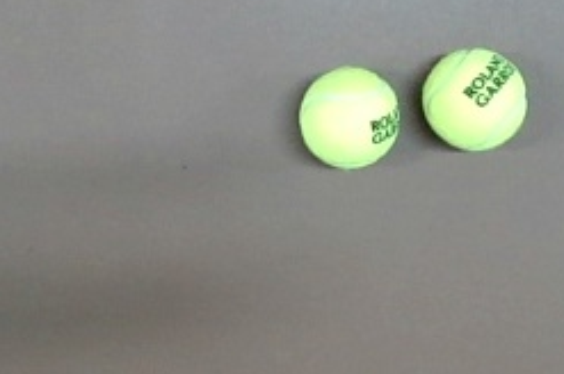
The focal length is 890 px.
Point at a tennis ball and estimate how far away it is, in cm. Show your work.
Position in the image: (350, 106)
Edges: (349, 67), (349, 167)
Span in pixels = 167 - 67 = 100 px
Actual span ≈ 6.6 cm
Depth = focal length × actual span / span in pixels = 890 × 6.6 / 100 = 58.7 cm
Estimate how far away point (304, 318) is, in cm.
66.0
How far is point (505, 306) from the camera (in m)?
0.657
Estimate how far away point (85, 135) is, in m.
0.638
